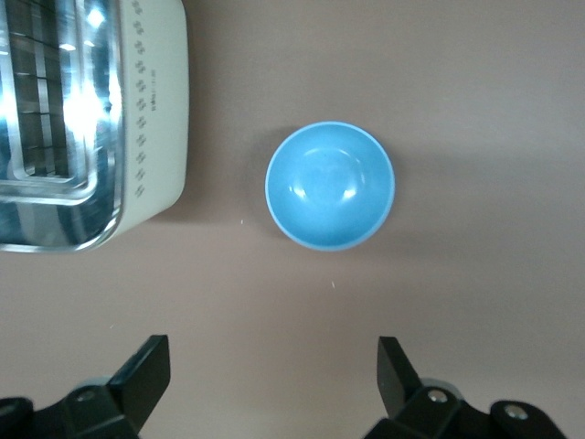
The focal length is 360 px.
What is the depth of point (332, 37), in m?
0.388
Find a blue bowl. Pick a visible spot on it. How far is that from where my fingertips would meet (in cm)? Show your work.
Where the fingertips would meet: pixel (273, 357), depth ≈ 16.4 cm
Blue bowl: pixel (330, 176), depth ≈ 40.3 cm
Ahead = object depth − fingertip depth = 40.3 − 16.4 = 23.9 cm
Right of the fingertips ≈ 5.0 cm
Down from the fingertips ≈ -11.6 cm
Distance = √(ahead² + right² + down²) = √(23.9² + 5.0² + (-11.6)²) = 27.0 cm
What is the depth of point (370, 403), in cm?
49.0
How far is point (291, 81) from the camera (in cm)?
39.9
